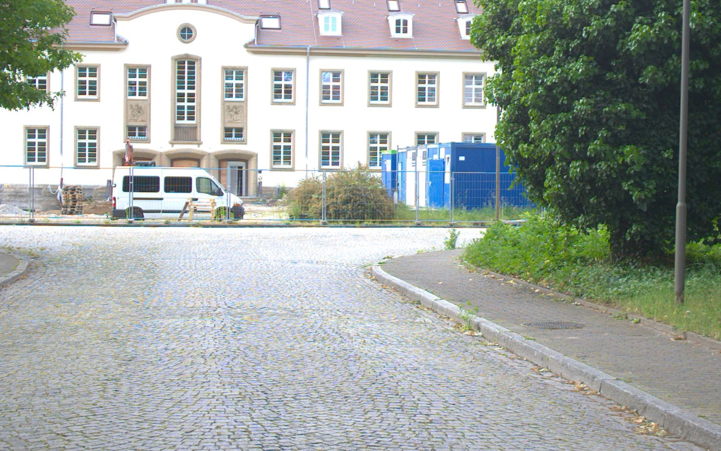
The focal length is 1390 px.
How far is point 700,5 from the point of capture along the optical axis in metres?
17.6

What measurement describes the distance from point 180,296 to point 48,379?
25.5ft

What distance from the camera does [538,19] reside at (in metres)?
19.5

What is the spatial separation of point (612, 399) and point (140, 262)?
60.1ft

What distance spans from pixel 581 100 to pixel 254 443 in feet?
36.0

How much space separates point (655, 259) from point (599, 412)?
10.7m

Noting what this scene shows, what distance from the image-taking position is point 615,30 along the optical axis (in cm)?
1769

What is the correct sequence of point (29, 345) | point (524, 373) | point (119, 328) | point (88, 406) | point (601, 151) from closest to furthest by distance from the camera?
point (88, 406) → point (524, 373) → point (29, 345) → point (119, 328) → point (601, 151)

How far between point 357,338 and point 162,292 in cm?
622

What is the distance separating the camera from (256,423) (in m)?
9.14

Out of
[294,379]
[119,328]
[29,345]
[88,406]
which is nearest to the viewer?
[88,406]

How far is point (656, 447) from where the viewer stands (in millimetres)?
9156

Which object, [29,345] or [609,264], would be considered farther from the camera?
[609,264]

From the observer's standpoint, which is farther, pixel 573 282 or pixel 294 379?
pixel 573 282

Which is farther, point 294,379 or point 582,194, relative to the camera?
point 582,194

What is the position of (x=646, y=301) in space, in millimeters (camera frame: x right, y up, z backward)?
(3370, -884, -16435)

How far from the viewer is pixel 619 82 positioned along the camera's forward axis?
18.2 meters

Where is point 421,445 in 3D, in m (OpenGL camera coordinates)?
(0.37, -1.33, -8.45)

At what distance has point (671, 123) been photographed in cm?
1814

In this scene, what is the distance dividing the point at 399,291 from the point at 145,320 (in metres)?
6.51

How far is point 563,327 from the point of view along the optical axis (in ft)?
51.1

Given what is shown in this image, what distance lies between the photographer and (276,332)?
1465cm

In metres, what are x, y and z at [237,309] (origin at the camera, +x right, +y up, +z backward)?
(-1.52, -1.03, -17.31)
